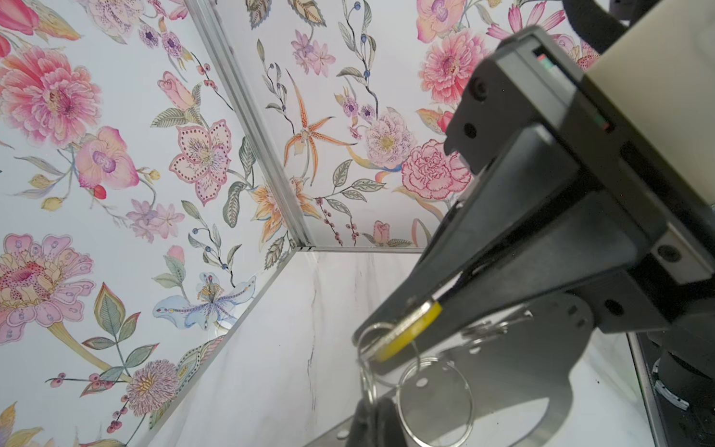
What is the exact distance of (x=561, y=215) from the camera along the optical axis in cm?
8.7

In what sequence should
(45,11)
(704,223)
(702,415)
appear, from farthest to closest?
(45,11)
(702,415)
(704,223)

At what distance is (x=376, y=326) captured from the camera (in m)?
0.091

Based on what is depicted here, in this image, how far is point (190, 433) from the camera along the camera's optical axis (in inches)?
21.42

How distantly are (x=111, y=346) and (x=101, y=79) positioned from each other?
41.8 cm

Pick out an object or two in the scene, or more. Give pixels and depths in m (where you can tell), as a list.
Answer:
- keyring (401, 420)
- small wire ring (372, 379)
- key (411, 325): 0.083 m

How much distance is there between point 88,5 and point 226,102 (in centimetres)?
26.4

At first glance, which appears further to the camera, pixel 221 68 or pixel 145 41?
pixel 221 68

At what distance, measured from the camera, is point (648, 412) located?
0.362 metres

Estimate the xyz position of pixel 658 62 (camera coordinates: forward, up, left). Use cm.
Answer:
(7.7, 3.7, -7.5)

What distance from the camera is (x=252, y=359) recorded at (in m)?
0.633

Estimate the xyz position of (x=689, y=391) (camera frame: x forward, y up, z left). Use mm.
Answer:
(336, -177, -373)

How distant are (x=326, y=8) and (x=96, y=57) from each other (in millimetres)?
391

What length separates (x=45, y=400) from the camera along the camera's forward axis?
494 millimetres

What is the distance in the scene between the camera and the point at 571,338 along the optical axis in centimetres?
11.7

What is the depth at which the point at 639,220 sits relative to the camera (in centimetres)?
8.3

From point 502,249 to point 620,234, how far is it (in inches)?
1.16

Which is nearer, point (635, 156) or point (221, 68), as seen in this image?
point (635, 156)
